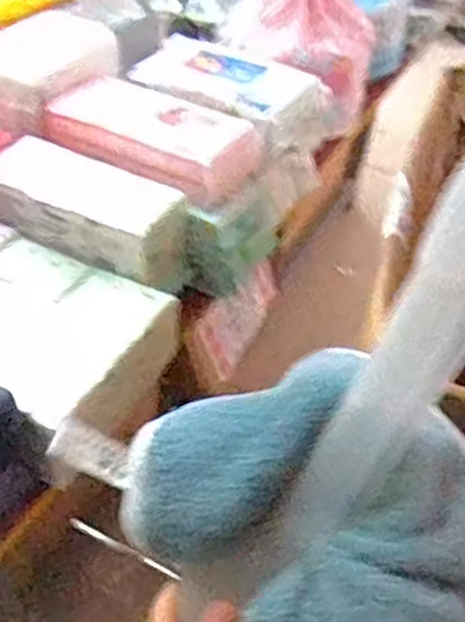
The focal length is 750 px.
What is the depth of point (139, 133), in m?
0.653
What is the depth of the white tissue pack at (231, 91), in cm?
72.6
